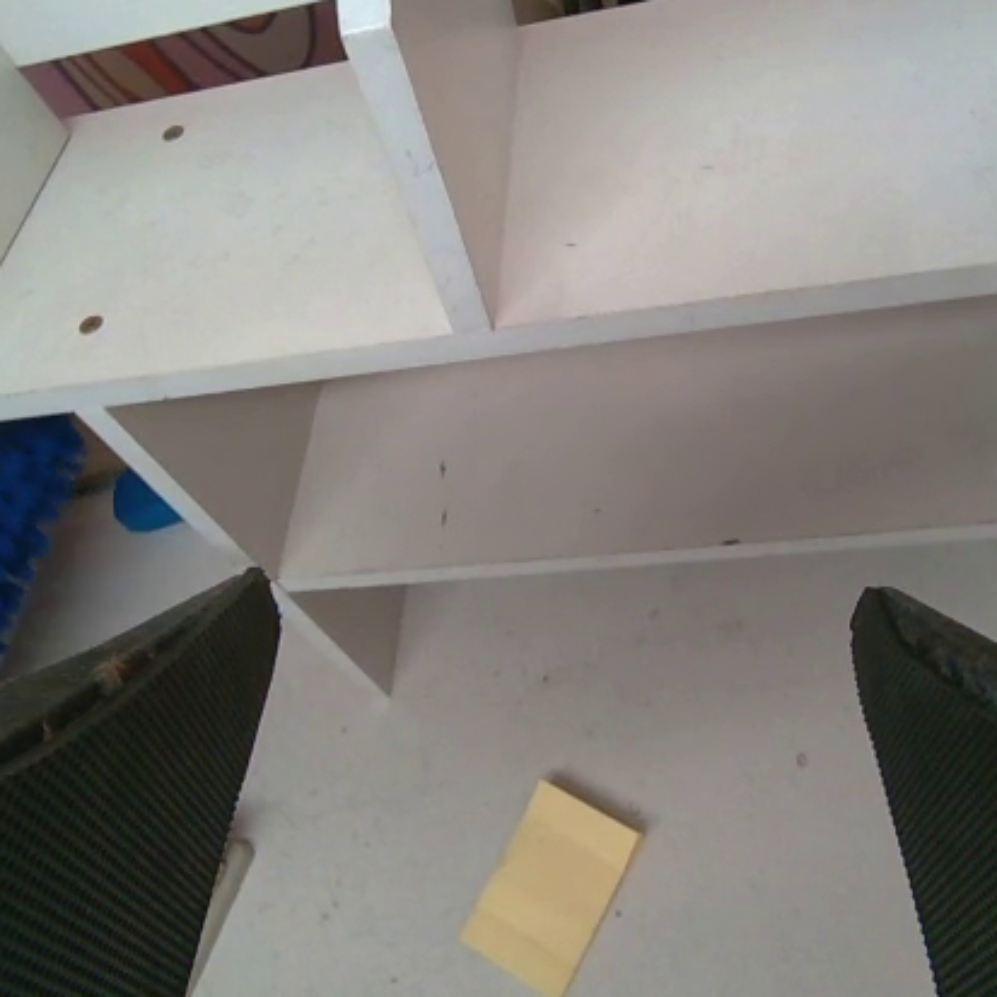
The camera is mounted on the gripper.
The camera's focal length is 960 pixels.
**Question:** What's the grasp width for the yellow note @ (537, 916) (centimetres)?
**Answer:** 4.9 cm

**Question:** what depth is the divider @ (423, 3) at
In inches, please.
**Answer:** 8.4 in

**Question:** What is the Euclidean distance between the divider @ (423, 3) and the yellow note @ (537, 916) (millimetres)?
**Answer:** 351 mm

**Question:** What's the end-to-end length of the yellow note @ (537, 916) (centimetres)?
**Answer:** 7.5 cm

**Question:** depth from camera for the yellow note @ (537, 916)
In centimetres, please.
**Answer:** 40.8 cm

